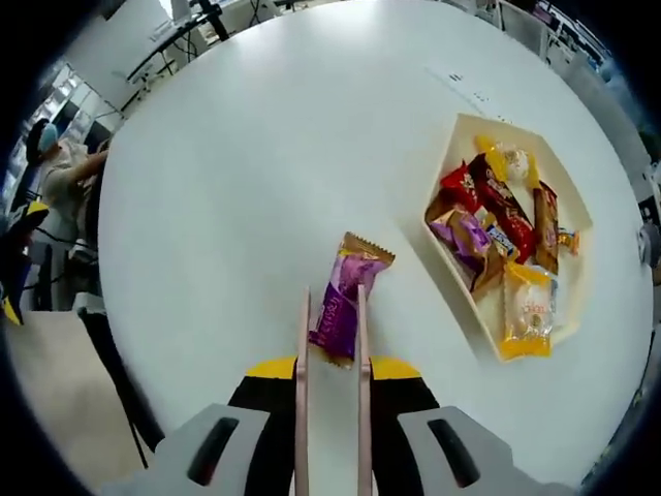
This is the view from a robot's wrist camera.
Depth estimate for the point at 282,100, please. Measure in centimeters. 19.3
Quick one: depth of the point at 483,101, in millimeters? 169
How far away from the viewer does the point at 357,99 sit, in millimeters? 182
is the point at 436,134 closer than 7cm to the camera Nope
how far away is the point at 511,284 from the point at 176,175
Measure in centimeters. 34.1
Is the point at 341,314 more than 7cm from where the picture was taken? Yep
